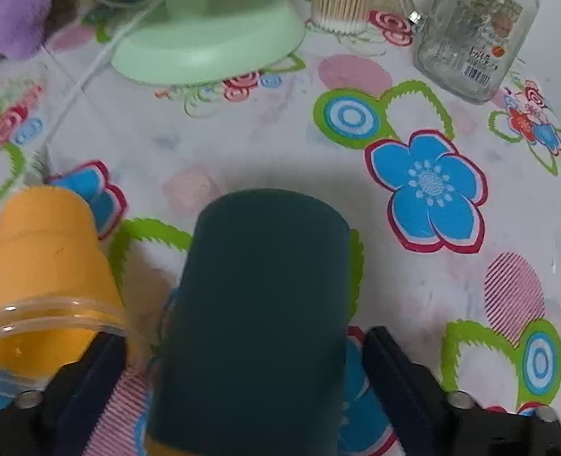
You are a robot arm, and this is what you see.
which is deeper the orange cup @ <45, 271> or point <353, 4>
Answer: point <353, 4>
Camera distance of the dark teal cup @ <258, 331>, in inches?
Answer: roughly 3.7 inches
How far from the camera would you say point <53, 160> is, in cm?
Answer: roughly 18.9 centimetres
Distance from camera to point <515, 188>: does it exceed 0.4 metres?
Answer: no
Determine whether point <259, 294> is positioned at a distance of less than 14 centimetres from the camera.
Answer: yes
